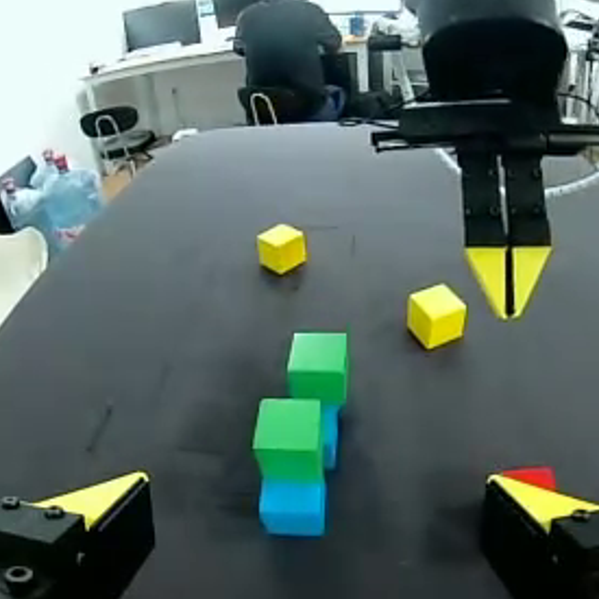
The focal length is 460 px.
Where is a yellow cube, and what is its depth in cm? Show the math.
Location: (436, 316)
Edges: (425, 290), (447, 340)
Size in pixels = √((447 - 425)² + (340 - 290)²) = 55 px
True size ≈ 3.9 cm
Distance from the camera = focal length · true size / size in pixels = 460 · 3.9 / 55 = 32.6 cm
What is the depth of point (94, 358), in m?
0.346
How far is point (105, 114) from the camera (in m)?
1.818
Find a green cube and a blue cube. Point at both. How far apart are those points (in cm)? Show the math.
Green cube: pixel (286, 445), depth ≈ 20.6 cm
Blue cube: pixel (290, 502), depth ≈ 21.2 cm
Offset in the image plane ≈ 3.1 cm
Depth offset = 21.2 - 20.6 = 0.6 cm
Total distance = √(offset in the image plane² + depth offset²) = √(3.1² + 0.6²) = 3.2 cm
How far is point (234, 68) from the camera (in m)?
2.764
